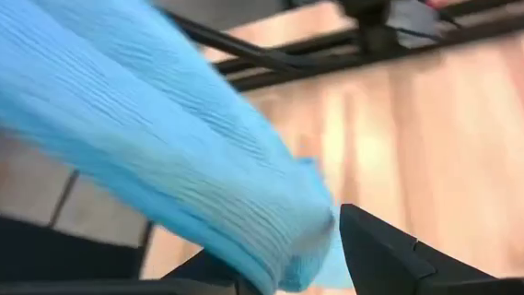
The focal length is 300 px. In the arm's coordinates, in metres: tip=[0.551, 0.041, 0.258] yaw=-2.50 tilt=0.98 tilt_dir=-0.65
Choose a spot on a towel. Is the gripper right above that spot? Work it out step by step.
Towel: pixel (110, 93)
Going straight down, the gripper lands at: (313, 215)
Gap right in the image ≈ -0.019 m
Gap up in the image ≈ 0.001 m
Image right, in the arm's axes = (cos(yaw), sin(yaw)) = (cos(-2.50), sin(-2.50)) = (-0.801, -0.598)
Image up, in the arm's axes = (-sin(yaw), cos(yaw)) = (0.598, -0.801)
Move = gap right * image right + gap up * image up = -0.019 * (-0.801, -0.598) + 0.001 * (0.598, -0.801) = (0.016, 0.011) m
Target = tip + move = (0.551, 0.041) + (0.016, 0.011) = (0.567, 0.052) m
Distance to move = sqrt(0.016^2 + 0.011^2) = 0.019 m
Lined up (within 0.02 m)? 0.019 < 0.02, so yes
